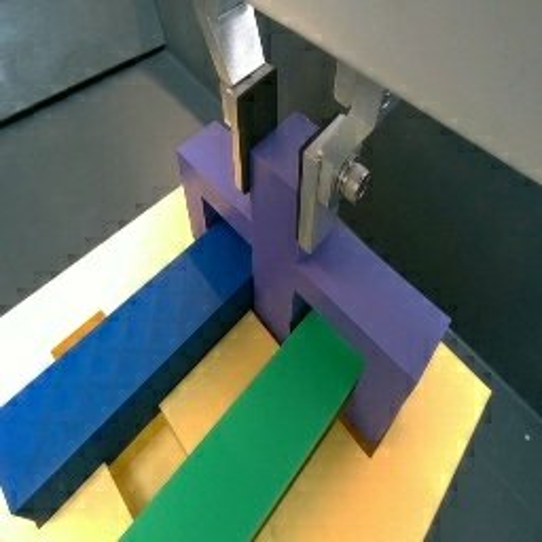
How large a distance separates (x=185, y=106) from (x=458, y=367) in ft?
1.113

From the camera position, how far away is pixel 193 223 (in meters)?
0.222

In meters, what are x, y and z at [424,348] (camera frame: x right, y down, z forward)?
(0.065, 0.024, 0.134)

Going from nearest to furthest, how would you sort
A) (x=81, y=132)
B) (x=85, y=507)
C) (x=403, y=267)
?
1. (x=85, y=507)
2. (x=403, y=267)
3. (x=81, y=132)

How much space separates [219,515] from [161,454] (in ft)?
0.230

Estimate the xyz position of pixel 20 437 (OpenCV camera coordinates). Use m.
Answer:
(-0.108, 0.055, 0.144)

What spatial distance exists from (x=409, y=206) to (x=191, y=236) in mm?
180

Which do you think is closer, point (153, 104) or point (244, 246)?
point (244, 246)

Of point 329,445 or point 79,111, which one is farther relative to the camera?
point 79,111

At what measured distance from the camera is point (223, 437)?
5.93 inches

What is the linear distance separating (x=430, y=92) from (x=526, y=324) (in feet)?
0.803

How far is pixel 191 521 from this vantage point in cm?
13.4

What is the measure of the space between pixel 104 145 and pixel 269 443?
0.307 m

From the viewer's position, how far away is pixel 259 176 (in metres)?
0.139

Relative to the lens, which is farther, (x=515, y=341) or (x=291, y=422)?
(x=515, y=341)

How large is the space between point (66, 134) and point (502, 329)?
433 mm

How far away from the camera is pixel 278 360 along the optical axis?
0.169 m

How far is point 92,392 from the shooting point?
156 mm

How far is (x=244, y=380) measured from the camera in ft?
0.624

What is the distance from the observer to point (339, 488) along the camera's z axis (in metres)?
0.169

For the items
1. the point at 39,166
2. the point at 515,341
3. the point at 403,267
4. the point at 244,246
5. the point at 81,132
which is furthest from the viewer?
the point at 81,132

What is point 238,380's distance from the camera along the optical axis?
0.623 ft

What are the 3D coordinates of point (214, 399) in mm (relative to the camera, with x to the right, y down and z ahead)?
(-28, 54, 184)
